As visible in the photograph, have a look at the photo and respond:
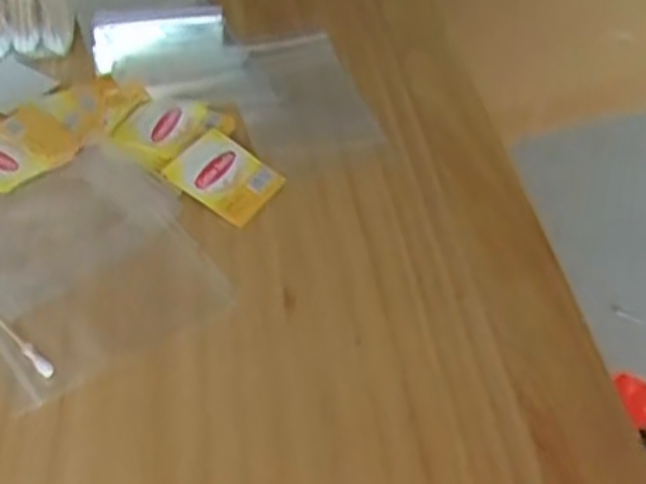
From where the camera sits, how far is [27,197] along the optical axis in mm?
431

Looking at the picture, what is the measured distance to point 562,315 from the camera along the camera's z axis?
394mm

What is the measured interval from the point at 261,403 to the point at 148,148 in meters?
0.156

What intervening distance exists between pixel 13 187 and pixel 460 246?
0.214 metres

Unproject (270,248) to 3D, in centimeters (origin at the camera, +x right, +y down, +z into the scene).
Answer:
(-2.4, 0.3, 41.5)

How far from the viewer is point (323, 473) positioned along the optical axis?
0.331 m

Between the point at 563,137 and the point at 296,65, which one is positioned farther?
the point at 563,137

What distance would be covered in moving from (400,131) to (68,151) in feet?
0.560

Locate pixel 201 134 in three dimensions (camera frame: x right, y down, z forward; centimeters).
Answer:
(-6.0, -5.4, 45.5)

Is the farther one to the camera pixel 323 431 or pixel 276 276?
pixel 276 276

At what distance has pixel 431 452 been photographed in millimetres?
341

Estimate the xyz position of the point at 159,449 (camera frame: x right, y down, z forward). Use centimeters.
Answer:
(-6.0, 7.6, 33.4)

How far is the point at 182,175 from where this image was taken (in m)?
0.433

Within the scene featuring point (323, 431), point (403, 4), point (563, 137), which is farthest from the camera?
point (563, 137)

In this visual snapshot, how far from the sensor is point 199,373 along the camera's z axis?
36.0 cm

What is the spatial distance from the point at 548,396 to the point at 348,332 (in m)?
0.084

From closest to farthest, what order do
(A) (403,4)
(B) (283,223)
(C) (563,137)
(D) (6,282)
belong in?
1. (D) (6,282)
2. (B) (283,223)
3. (A) (403,4)
4. (C) (563,137)

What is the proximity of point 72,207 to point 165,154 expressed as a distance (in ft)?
0.168

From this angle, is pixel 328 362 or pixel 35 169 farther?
pixel 35 169

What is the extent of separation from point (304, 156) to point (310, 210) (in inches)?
1.50

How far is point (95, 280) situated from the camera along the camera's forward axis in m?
0.391

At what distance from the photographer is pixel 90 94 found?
0.484 m

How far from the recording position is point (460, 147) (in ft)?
1.577
